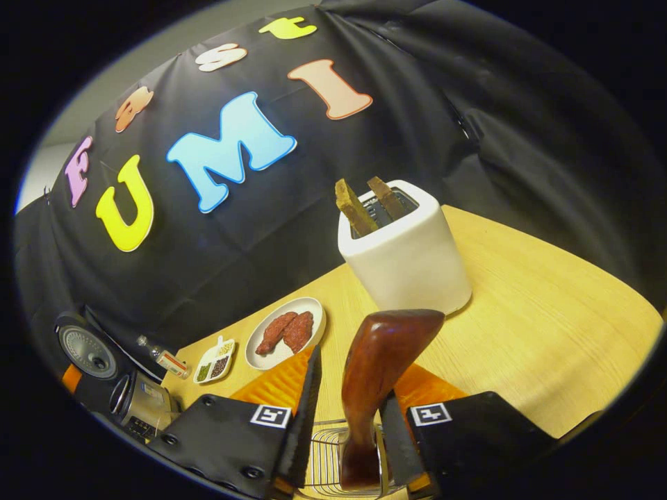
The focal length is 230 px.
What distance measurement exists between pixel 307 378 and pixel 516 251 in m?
0.34

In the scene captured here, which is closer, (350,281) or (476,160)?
(350,281)

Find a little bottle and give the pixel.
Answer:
(164,360)

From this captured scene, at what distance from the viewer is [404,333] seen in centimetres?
6.9

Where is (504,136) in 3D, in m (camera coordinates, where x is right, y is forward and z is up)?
(0.452, 0.385, 0.355)

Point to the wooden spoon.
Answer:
(381,375)

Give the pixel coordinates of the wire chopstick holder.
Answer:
(325,465)

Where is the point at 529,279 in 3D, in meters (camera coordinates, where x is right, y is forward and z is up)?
(0.249, 0.197, -0.041)

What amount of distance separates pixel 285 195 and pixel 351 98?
1.270 ft

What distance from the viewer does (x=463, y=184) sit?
22.59 inches

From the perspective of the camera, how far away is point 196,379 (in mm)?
379

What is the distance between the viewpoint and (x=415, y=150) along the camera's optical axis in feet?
1.87

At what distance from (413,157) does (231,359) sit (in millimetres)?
780

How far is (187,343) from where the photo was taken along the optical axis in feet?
2.14

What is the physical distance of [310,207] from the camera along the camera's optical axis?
0.58 m

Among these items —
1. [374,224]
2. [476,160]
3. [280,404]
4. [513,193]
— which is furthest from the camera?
[476,160]

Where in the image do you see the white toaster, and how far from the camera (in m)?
(404, 256), 0.202 m

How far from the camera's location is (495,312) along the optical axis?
200 mm

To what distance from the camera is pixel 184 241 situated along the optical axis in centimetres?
55.2

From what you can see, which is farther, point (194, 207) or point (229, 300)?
point (229, 300)

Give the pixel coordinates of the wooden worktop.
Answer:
(545, 327)

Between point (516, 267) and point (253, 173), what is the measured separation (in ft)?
2.01

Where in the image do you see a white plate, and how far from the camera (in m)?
(276,355), 0.350 m
